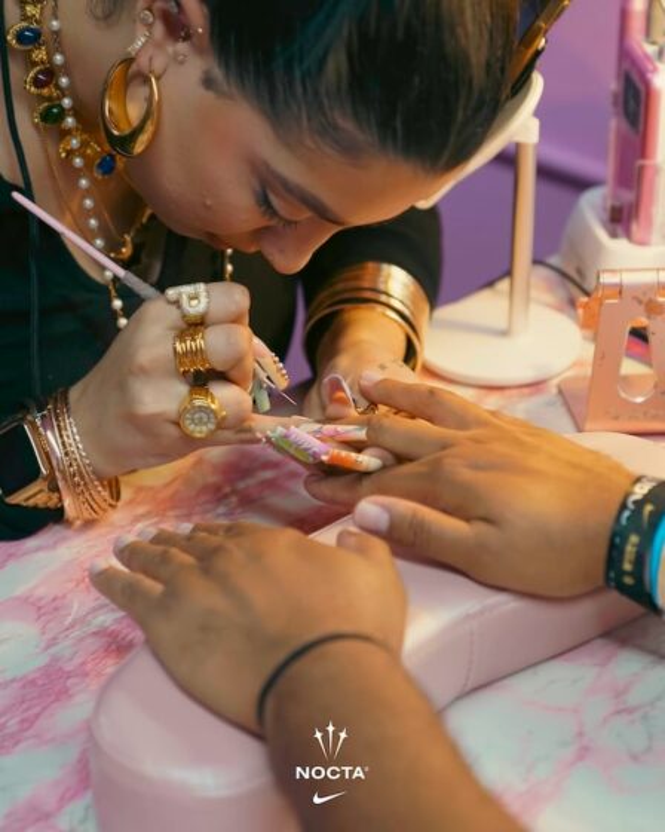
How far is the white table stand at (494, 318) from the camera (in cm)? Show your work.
Edges: (514, 99), (555, 378)
Real size ≈ 27.3 cm
Apparent size = sqrt((555 - 514)^2 + (378 - 99)^2) = 282 px
Focal length ≈ 1120 px
Depth = focal length * real size / apparent size = 1120 * 27.3 / 282 = 108.4 cm
